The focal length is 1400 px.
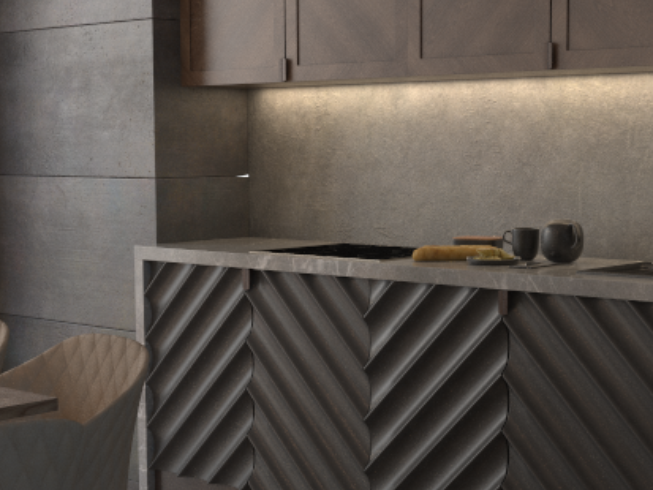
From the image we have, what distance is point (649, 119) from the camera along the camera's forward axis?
442cm

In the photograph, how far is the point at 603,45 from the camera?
412cm

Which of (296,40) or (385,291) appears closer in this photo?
(385,291)

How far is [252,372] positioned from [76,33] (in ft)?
5.37

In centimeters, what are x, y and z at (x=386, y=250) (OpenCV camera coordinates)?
(21, 2, 492)

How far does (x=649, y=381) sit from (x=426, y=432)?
0.85m

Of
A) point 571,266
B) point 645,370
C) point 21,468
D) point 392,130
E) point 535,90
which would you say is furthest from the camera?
point 392,130

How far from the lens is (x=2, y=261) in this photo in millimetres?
6059

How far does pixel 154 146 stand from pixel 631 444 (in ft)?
7.49

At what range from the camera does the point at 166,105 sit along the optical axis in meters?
5.35

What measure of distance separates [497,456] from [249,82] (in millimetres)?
1746

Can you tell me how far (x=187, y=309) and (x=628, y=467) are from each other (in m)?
1.89

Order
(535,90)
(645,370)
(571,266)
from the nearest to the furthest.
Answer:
(645,370) → (571,266) → (535,90)

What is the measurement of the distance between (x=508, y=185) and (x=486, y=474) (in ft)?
3.54

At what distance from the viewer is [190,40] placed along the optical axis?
5353 millimetres

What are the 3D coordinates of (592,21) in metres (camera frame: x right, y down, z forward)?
(0.79, -0.66, 4.14)

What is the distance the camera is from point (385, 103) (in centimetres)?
516

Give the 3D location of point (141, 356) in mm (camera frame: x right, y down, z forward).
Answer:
(-472, 285, 3565)

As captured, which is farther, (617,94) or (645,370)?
(617,94)

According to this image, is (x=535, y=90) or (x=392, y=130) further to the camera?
(x=392, y=130)

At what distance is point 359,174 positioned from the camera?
5.27 metres

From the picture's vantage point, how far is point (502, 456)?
165 inches

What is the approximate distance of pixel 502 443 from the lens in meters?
4.18
